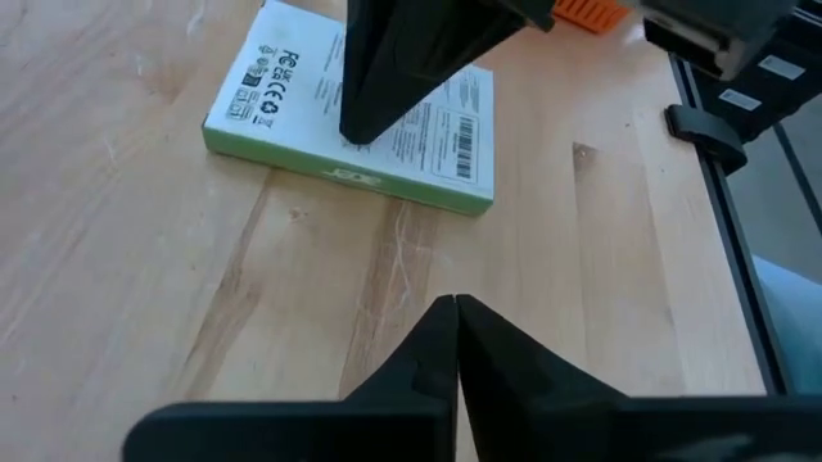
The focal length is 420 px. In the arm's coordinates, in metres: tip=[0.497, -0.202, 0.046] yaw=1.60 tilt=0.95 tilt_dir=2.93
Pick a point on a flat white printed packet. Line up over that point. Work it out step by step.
Flat white printed packet: at (278, 89)
Going straight down, the gripper lands at: (402, 353)
Gap right in the image ≈ -0.060 m
Gap up in the image ≈ 0.100 m
Image right, in the arm's axes = (cos(yaw), sin(yaw)) = (cos(1.60), sin(1.60)) = (-0.029, 1.000)
Image up, in the arm's axes = (-sin(yaw), cos(yaw)) = (-1.000, -0.029)
Move = gap right * image right + gap up * image up = -0.060 * (-0.029, 1.000) + 0.100 * (-1.000, -0.029) = (-0.098, -0.063) m
Goal = tip + move = (0.497, -0.202) + (-0.098, -0.063) = (0.399, -0.265) m
Length of the move = sqrt((-0.098)^2 + (-0.063)^2) = 0.117 m
Lined up to begin with (within 0.02 m)? 0.117 >= 0.02, so no
